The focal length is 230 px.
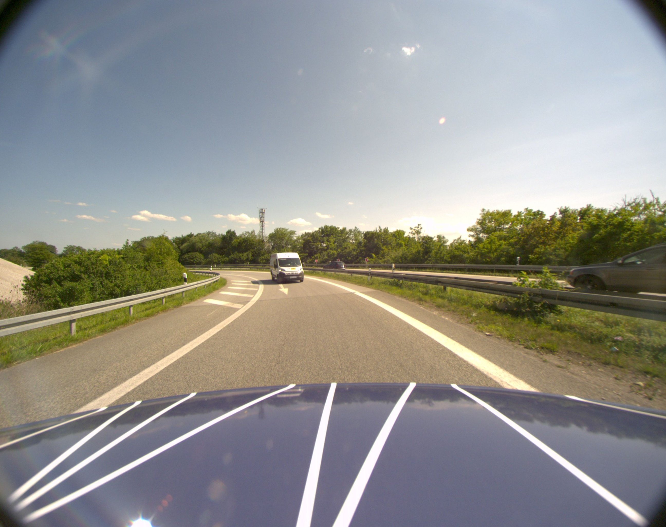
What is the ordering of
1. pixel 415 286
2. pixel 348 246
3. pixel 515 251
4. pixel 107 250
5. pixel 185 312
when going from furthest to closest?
1. pixel 348 246
2. pixel 107 250
3. pixel 515 251
4. pixel 415 286
5. pixel 185 312

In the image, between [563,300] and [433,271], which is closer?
[563,300]

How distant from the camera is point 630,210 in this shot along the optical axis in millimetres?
15524

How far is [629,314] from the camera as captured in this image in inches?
148

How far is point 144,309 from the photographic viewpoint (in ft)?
32.5

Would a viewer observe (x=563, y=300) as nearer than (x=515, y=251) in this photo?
Yes

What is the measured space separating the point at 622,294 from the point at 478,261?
14.3 meters

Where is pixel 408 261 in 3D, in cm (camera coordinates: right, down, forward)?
(959, -60, 3016)

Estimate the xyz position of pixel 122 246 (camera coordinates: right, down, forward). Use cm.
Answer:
(-1717, -158, 1895)

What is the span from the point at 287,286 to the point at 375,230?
31410 mm

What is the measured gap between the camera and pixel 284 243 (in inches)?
2653

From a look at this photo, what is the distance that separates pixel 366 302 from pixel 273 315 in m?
3.67

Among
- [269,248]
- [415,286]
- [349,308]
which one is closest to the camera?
[349,308]

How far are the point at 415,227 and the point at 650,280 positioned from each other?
3427cm

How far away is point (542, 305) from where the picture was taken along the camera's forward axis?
515 cm

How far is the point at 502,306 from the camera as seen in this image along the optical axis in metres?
6.19

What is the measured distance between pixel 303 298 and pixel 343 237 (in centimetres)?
4925

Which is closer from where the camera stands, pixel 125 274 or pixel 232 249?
pixel 125 274

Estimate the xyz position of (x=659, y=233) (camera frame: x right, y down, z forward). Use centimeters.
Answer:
(1644, -165, 1183)

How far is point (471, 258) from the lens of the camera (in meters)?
22.3

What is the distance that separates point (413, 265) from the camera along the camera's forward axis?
27.1 meters

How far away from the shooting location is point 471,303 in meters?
7.66

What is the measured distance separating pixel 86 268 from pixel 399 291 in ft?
64.1
